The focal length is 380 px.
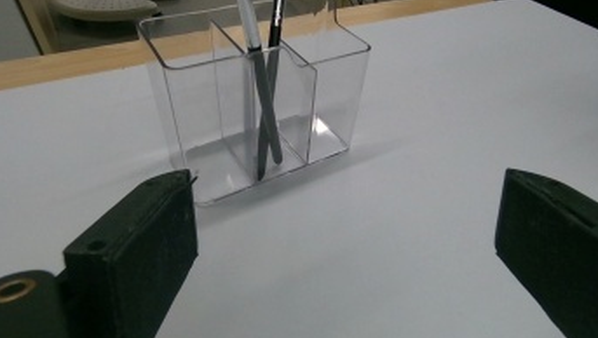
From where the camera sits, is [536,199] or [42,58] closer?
[536,199]

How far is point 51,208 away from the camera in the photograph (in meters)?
0.241

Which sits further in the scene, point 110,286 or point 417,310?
point 417,310

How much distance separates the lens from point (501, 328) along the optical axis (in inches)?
7.89

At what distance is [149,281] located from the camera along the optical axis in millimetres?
74

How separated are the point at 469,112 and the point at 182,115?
0.874 ft

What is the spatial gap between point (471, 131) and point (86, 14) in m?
1.765

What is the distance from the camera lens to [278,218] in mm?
246

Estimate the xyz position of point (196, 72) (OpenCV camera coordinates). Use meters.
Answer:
(-0.050, -0.047, 0.186)

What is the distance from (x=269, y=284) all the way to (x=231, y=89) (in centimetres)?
10.9

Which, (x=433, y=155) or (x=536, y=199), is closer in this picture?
(x=536, y=199)

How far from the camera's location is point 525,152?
31.0cm

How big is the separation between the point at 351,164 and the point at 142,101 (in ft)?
0.615

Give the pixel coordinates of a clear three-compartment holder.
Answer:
(255, 107)

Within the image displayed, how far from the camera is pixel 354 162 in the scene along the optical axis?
0.288 m

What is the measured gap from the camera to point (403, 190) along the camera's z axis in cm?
27.0

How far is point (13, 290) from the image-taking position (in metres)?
0.063

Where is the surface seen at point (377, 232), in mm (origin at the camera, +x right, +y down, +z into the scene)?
(50, 41, 242)
